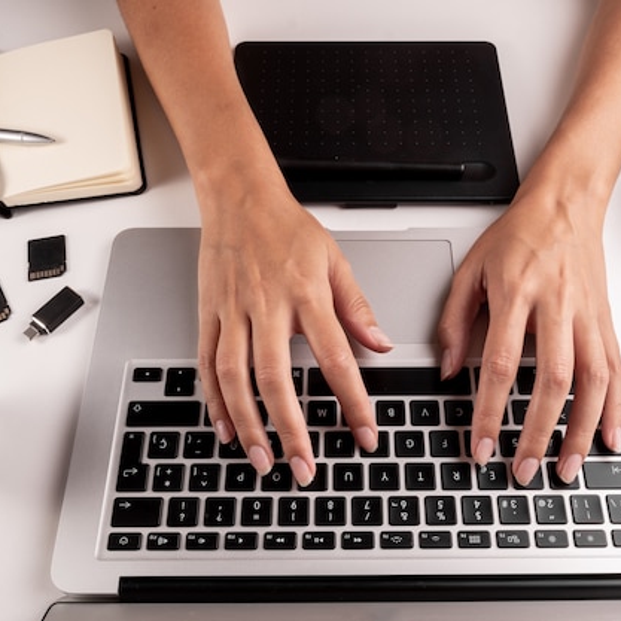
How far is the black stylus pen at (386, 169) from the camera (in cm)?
62.2
